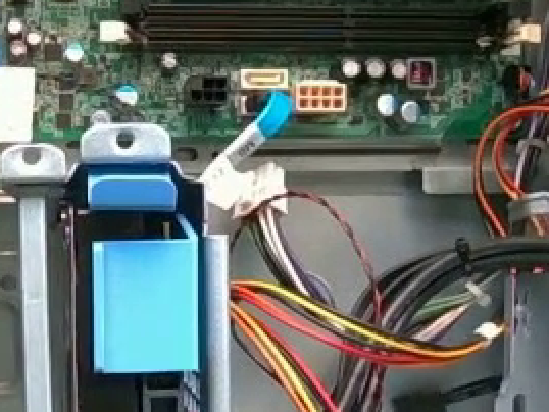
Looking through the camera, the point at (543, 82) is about 32.3 centimeters away.
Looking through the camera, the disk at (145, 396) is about 15.8 centimeters away.
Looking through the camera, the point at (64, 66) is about 28.5 centimeters away.
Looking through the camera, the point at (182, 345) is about 15.7 centimeters away.
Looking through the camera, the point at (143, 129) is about 15.4 centimeters away.
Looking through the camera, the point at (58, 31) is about 28.5 centimeters away.
